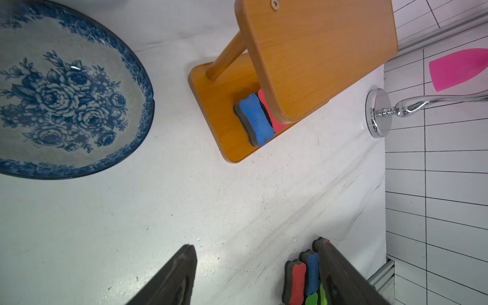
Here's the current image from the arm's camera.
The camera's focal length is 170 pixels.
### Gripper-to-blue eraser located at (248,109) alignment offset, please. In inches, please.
left 0.2 inches and up 1.2 inches

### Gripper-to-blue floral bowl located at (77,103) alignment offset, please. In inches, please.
left 6.5 inches and up 2.1 inches

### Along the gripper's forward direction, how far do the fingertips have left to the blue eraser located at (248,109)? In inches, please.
approximately 7.2 inches

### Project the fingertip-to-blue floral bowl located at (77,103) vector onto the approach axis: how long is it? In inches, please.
approximately 4.0 inches

